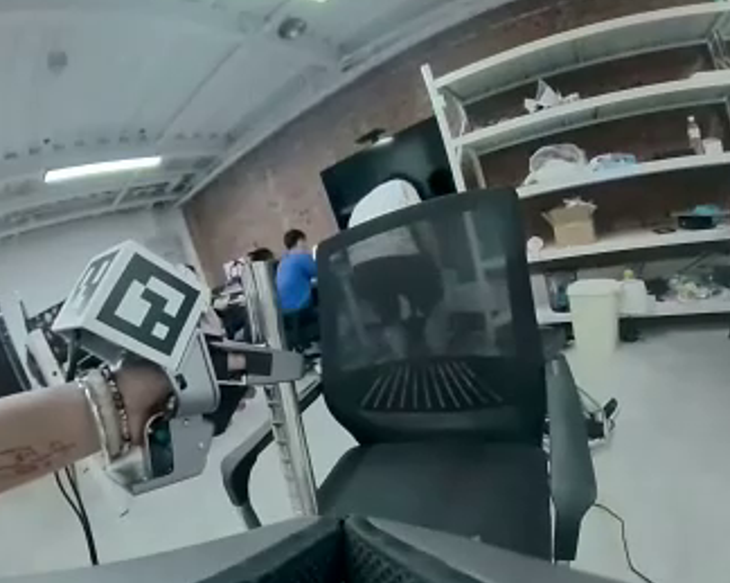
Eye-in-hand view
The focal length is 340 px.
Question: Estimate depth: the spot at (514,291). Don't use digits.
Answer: six hundred seventeen millimetres

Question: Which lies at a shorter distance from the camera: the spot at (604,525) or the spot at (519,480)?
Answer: the spot at (519,480)

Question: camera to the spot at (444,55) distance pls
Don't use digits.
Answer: two thousand seven hundred forty-two millimetres

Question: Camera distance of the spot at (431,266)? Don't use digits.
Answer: seven hundred thirty-one millimetres

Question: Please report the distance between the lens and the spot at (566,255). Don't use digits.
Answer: two thousand seventy-four millimetres

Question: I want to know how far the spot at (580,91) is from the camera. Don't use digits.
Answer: two thousand two hundred thirty-nine millimetres

